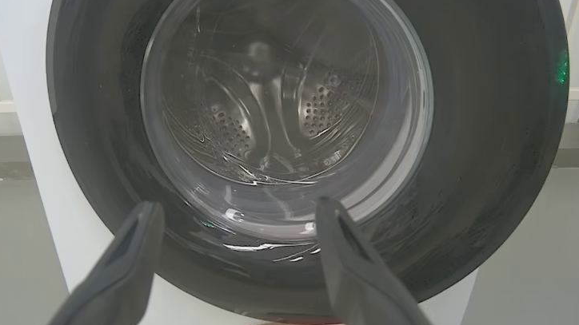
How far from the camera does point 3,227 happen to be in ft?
2.92

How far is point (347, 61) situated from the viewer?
47.9 cm

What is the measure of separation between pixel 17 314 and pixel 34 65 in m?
0.53

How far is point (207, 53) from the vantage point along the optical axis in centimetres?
45.2

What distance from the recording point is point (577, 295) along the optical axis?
93.8cm

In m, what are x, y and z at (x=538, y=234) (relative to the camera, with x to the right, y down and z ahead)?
(0.691, 0.202, 1.156)

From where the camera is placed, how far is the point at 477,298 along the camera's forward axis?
0.87 m

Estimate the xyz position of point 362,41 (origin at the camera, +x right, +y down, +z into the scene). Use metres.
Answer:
(0.082, -0.138, 0.461)

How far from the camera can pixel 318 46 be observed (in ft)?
1.55

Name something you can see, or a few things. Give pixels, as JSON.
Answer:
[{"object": "door", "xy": [486, 69]}]

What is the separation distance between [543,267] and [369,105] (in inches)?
31.92

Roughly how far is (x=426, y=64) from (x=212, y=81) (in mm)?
242

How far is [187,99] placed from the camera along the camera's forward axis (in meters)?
0.46

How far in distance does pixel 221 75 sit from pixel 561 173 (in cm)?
145.2

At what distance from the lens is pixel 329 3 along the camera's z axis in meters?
0.44
